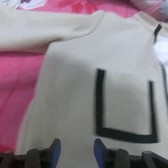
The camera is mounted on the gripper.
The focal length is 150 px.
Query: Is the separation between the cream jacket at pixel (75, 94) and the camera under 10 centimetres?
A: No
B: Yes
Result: A
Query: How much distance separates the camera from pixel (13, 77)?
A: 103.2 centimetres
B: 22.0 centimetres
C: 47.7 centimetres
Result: B
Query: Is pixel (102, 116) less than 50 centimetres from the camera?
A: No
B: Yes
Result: B
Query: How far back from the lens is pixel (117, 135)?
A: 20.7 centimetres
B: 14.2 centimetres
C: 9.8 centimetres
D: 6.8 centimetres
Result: A
